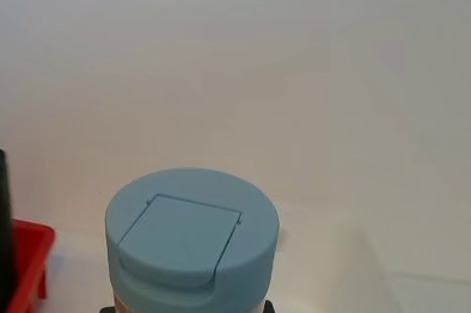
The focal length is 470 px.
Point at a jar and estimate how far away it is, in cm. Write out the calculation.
Location: (191, 233)
Opposite edges: (113, 295), (266, 290)
Size in pixels = sqrt((266 - 113)^2 + (295 - 290)^2) = 153 px
True size ≈ 4.0 cm
Depth = focal length * true size / size in pixels = 470 * 4.0 / 153 = 12.3 cm
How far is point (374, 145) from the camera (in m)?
0.481
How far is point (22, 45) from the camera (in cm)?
45.8
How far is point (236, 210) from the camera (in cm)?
12.7
